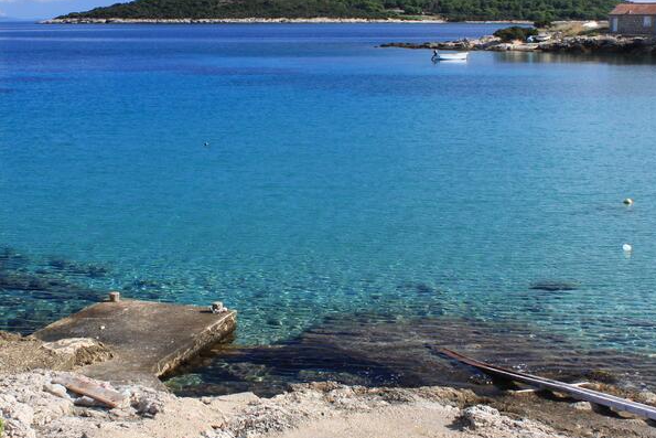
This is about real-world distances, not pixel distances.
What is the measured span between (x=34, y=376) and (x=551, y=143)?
97.6ft

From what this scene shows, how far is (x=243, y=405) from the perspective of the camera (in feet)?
38.8

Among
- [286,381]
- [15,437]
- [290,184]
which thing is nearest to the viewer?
[15,437]

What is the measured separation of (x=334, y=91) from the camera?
63.2 metres

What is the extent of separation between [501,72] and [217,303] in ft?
225

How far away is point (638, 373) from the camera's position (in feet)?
46.1

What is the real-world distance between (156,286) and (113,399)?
6957 mm

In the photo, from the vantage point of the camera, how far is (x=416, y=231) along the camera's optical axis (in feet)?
74.2

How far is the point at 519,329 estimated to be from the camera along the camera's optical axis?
15.9 m

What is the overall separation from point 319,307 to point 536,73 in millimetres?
65557

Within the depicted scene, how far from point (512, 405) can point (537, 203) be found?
14.5m

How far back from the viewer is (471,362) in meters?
14.1

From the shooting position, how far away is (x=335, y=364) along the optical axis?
45.7 ft

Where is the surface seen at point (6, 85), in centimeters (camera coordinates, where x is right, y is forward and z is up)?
(-2643, 6754, 1092)

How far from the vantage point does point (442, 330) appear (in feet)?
51.6

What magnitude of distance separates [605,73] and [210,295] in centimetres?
6559

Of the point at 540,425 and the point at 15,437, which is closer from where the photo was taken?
the point at 15,437

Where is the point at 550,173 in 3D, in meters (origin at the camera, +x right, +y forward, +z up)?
(7.56, 31.04, 1.61)

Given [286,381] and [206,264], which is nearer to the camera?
[286,381]

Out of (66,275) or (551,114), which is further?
(551,114)

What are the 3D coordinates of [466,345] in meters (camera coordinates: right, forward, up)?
(2.26, 14.98, -2.09)

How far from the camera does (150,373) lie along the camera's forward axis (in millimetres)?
12784

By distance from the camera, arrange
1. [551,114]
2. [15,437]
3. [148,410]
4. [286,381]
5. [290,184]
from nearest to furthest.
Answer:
1. [15,437]
2. [148,410]
3. [286,381]
4. [290,184]
5. [551,114]
